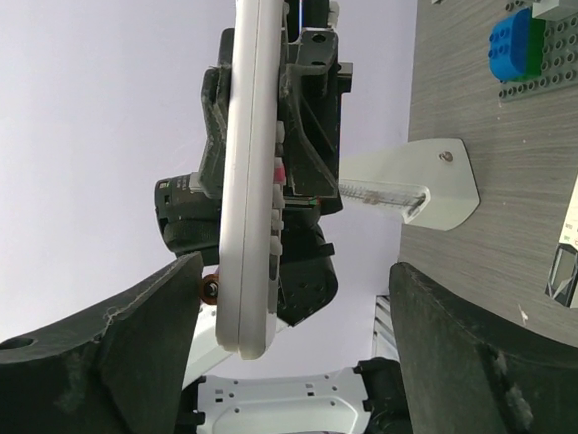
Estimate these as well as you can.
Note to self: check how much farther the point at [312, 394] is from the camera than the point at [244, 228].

about 35.4 cm

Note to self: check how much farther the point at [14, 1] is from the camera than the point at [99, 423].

about 60.5 cm

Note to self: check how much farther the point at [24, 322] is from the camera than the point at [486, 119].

about 22.4 cm

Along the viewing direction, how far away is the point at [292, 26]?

about 27.4 cm

